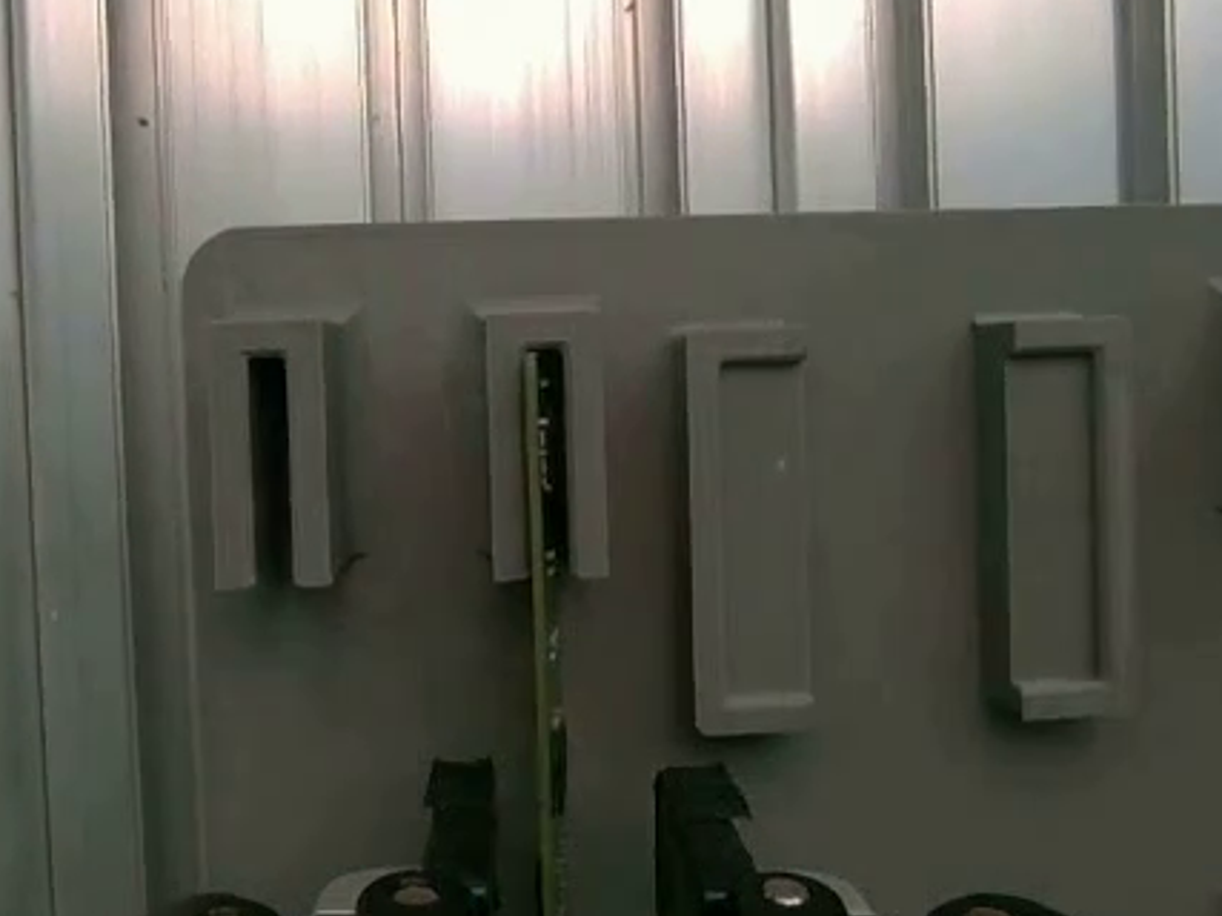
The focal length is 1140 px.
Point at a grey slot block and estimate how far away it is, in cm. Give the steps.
Position in the image: (1054, 402)
Endpoints: (1052, 317), (1061, 721)
Span in the image = √((1061 − 1052)² + (721 − 317)²) = 404 px
Actual span ≈ 5.8 cm
Distance = focal length × actual span / span in the image = 1140 × 5.8 / 404 = 16.4 cm
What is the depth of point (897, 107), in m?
0.180
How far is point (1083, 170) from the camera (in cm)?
17.9
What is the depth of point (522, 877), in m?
0.166
